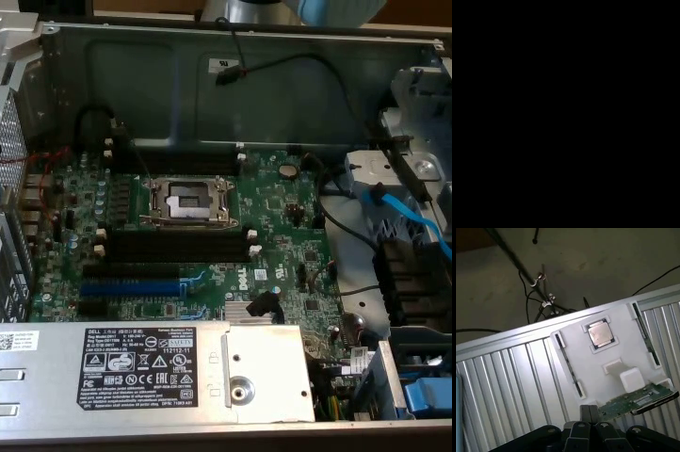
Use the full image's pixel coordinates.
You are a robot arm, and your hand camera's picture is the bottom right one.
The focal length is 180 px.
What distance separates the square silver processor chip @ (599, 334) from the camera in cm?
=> roughly 37 centimeters
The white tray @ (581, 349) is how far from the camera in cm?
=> roughly 39 centimeters
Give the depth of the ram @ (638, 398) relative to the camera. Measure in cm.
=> roughly 33 centimeters
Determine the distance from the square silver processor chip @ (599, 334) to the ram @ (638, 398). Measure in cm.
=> roughly 14 centimeters
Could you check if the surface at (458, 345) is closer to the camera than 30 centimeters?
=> no
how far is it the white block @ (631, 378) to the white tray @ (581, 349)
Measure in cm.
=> roughly 16 centimeters
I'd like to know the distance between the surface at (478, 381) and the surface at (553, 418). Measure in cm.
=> roughly 18 centimeters
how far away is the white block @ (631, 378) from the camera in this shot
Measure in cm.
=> roughly 24 centimeters
